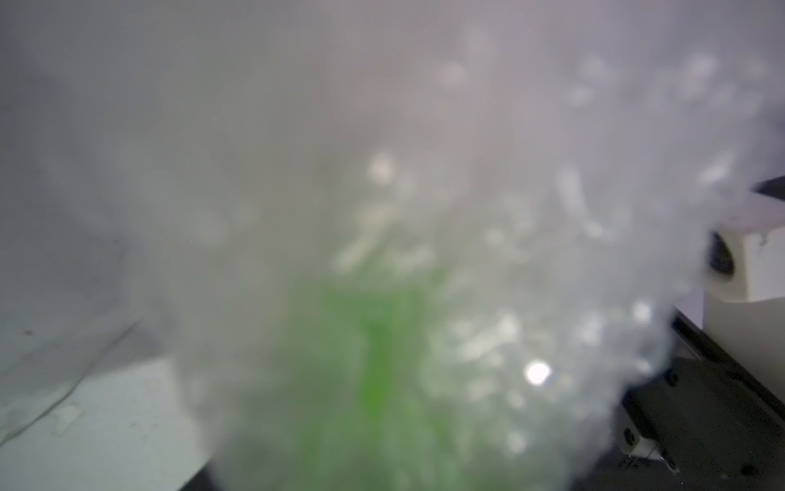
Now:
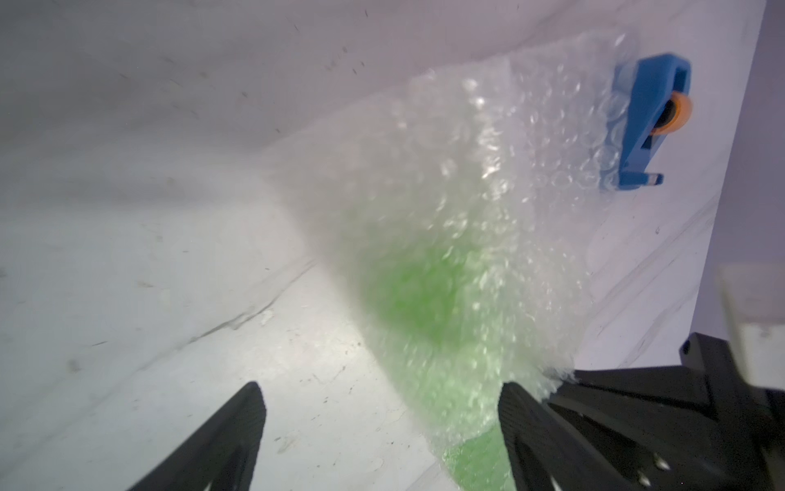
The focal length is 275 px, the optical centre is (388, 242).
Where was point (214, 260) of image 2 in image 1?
out of view
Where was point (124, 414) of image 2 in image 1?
out of view
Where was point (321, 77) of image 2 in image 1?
out of view
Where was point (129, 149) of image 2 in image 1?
out of view
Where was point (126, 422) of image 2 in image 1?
out of view
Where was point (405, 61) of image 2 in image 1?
out of view
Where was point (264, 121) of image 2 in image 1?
out of view
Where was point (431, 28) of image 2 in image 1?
out of view
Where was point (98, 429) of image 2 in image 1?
out of view
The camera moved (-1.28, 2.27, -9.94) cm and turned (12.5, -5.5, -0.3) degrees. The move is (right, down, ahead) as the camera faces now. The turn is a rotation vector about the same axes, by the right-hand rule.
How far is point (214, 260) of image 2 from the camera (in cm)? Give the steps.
In image 1: out of view, so can't triangulate
Depth: about 16.0 cm
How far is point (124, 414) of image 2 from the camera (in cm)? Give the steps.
In image 1: out of view, so can't triangulate
Depth: about 15.5 cm
